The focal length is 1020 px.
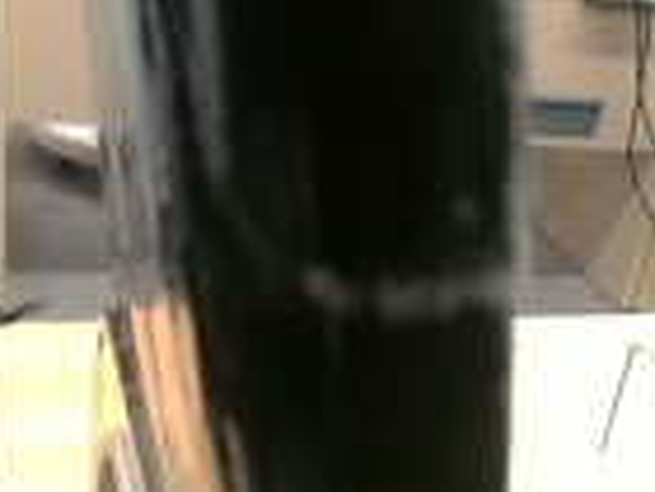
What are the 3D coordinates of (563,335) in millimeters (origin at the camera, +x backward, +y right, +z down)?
(-570, 131, 49)

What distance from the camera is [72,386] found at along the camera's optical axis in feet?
1.489

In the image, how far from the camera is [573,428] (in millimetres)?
486

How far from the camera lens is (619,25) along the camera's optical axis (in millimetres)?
1660

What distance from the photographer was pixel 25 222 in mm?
1836

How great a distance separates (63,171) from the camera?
206.6 cm

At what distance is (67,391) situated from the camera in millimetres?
451

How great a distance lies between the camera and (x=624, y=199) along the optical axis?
6.267 ft

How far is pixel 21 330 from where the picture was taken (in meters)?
0.489

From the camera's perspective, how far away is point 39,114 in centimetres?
148.2
